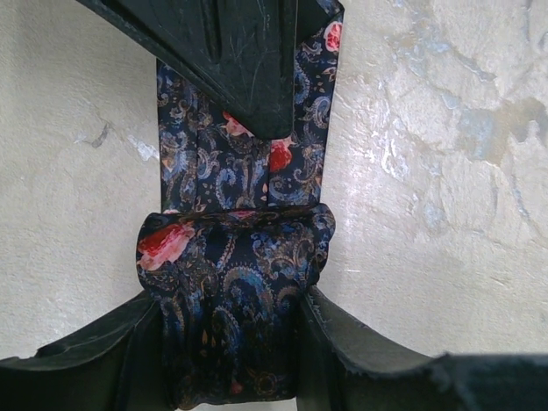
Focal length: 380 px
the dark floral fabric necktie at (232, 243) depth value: 12 cm
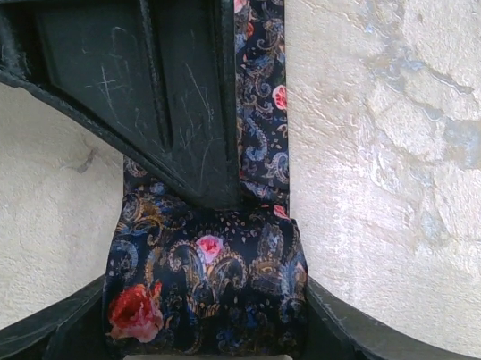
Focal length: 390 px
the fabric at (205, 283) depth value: 11 cm
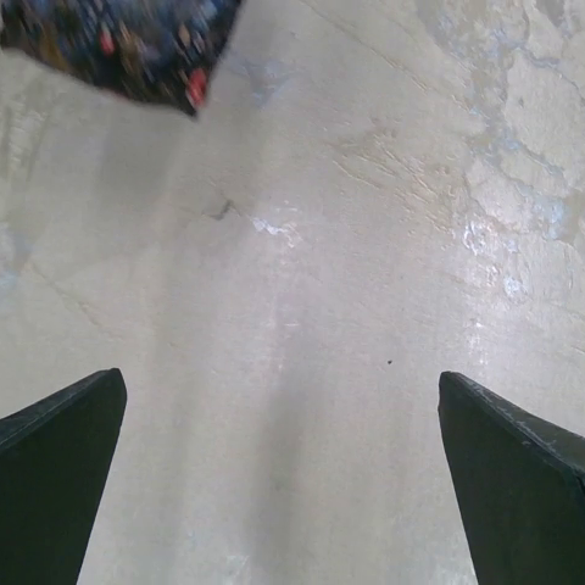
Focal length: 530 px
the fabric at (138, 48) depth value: 16 cm
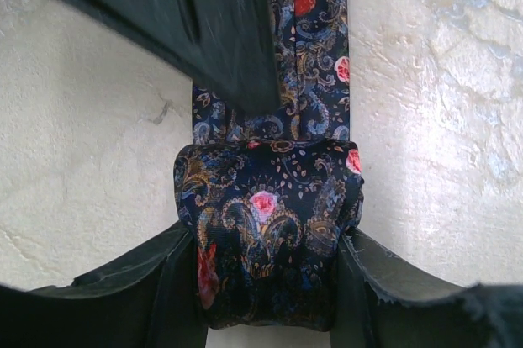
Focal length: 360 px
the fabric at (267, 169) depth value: 12 cm
